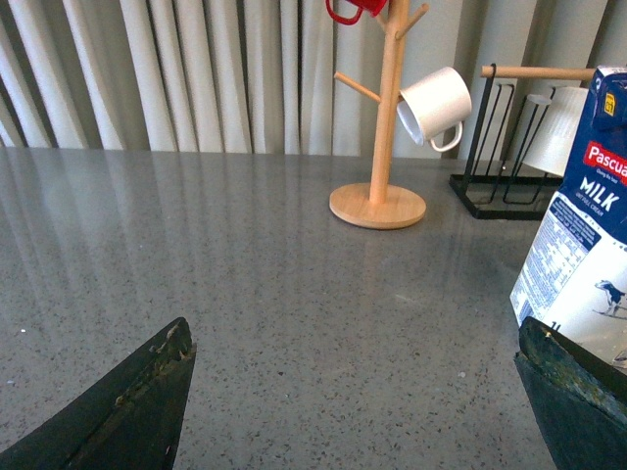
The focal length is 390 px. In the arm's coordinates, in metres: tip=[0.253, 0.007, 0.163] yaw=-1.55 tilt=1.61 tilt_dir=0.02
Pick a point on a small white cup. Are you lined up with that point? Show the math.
Small white cup: at (436, 107)
Spot straight below the gripper: below the image
Offset right in the image ~ 0.128 m
Offset up in the image ~ 0.370 m
Image right, in the arm's axes = (cos(yaw), sin(yaw)) = (cos(-1.55), sin(-1.55)) = (0.021, -1.000)
Image up, in the arm's axes = (-sin(yaw), cos(yaw)) = (1.000, 0.021)
Move = offset right * image right + offset up * image up = 0.128 * (0.021, -1.000) + 0.370 * (1.000, 0.021) = (0.373, -0.120) m
New position = tip + move = (0.253, 0.007) + (0.373, -0.120) = (0.626, -0.113) m
Distance to move = sqrt(0.373**2 + (-0.120)**2) = 0.392 m
Lined up (within 0.02 m)? 0.392 >= 0.02, so no
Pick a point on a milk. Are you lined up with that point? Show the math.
Milk: at (587, 225)
Spot straight below the gripper: below the image
Offset right in the image ~ 0.175 m
Offset up in the image ~ 0.153 m
Image right, in the arm's axes = (cos(yaw), sin(yaw)) = (cos(-1.55), sin(-1.55)) = (0.021, -1.000)
Image up, in the arm's axes = (-sin(yaw), cos(yaw)) = (1.000, 0.021)
Move = offset right * image right + offset up * image up = 0.175 * (0.021, -1.000) + 0.153 * (1.000, 0.021) = (0.157, -0.172) m
New position = tip + move = (0.253, 0.007) + (0.157, -0.172) = (0.410, -0.165) m
Distance to move = sqrt(0.157**2 + (-0.172)**2) = 0.233 m
Lined up (within 0.02 m)? 0.233 >= 0.02, so no
